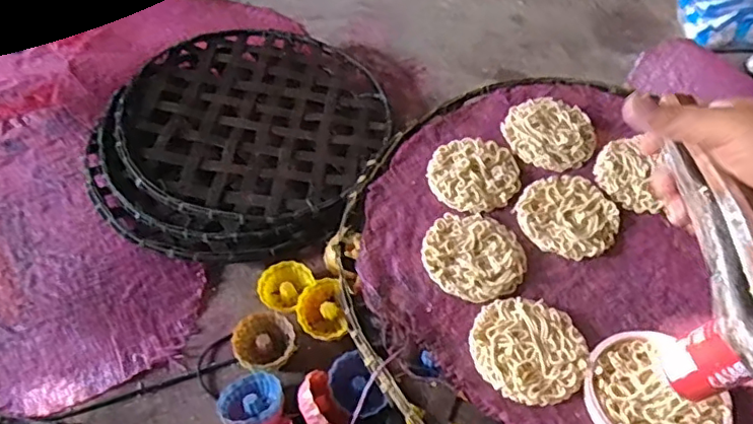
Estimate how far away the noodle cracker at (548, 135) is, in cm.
52.8
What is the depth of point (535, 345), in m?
0.400
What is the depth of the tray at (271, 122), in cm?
80.4
